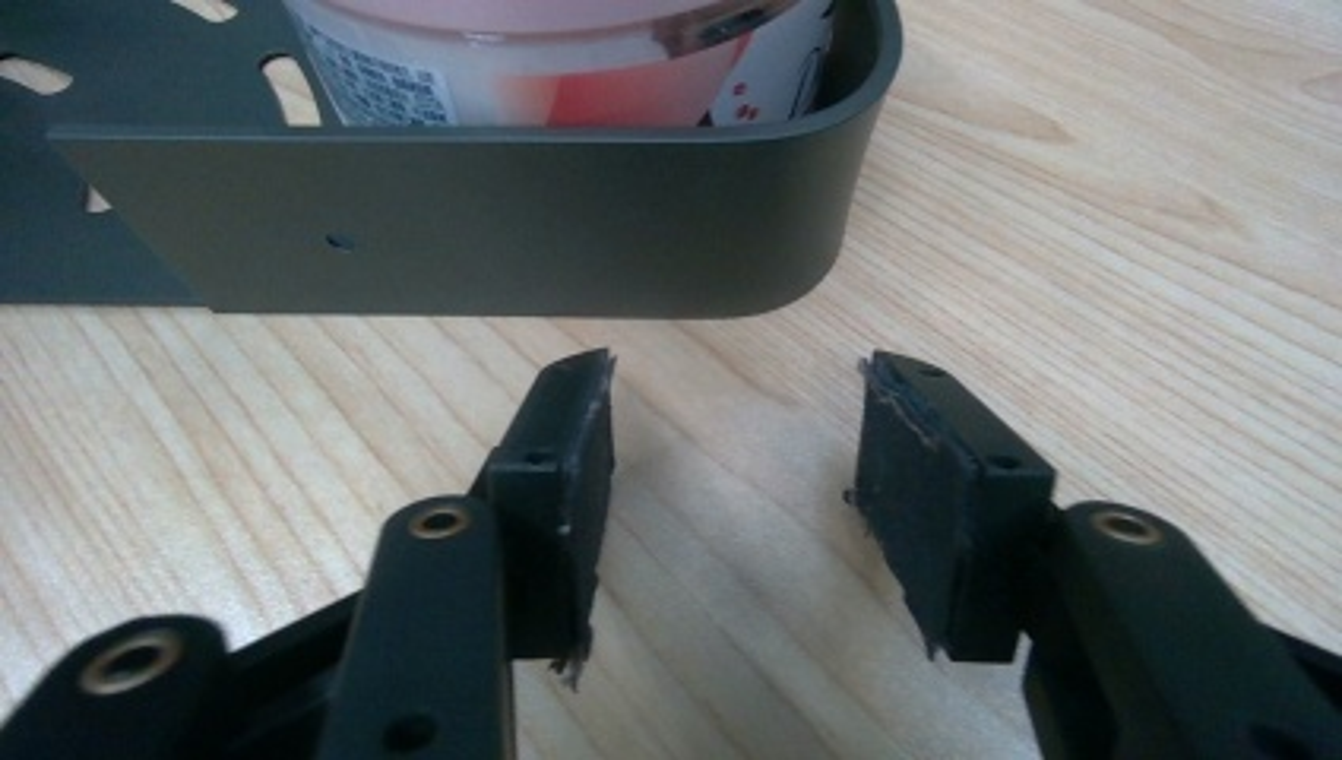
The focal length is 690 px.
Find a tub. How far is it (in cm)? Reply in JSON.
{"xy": [555, 49], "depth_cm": 8.6}
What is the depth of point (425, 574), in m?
0.06
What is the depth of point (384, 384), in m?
0.12
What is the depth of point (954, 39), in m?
0.17
